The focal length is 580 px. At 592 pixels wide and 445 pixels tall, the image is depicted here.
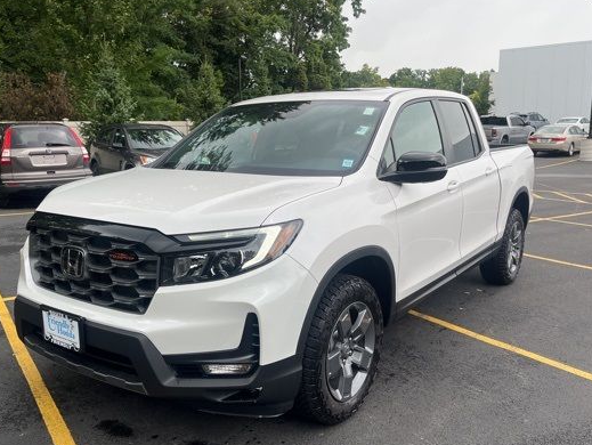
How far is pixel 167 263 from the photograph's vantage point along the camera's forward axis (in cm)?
270

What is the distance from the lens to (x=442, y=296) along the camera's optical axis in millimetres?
5773

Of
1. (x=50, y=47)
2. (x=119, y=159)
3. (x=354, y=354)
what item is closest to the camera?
(x=354, y=354)

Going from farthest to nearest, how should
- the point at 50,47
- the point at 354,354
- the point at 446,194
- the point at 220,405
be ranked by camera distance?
the point at 50,47 > the point at 446,194 > the point at 354,354 > the point at 220,405

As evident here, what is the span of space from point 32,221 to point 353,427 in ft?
7.10

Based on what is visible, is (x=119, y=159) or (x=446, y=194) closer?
(x=446, y=194)

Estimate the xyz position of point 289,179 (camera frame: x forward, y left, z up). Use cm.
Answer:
(342, 4, 25)

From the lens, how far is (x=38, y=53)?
24.5 metres

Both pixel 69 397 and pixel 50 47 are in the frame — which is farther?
pixel 50 47

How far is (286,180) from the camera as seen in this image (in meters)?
3.38

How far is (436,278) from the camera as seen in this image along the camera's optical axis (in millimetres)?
4289

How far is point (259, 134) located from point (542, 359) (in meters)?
2.60

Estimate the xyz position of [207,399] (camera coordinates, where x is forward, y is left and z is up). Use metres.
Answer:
(2.67, 0.41, -0.82)

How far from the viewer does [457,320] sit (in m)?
5.11

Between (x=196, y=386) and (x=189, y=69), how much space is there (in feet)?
132

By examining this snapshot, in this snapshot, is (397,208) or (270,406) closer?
(270,406)

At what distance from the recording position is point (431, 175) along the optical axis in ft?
11.9

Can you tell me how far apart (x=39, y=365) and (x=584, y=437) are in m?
3.43

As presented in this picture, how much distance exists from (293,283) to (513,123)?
2882 centimetres

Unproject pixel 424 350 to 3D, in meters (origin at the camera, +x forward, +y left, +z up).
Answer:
(4.41, -0.96, -0.96)

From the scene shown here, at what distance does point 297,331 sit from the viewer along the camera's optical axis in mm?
2806

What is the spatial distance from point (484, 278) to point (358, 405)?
329 cm

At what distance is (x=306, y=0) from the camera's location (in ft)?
146
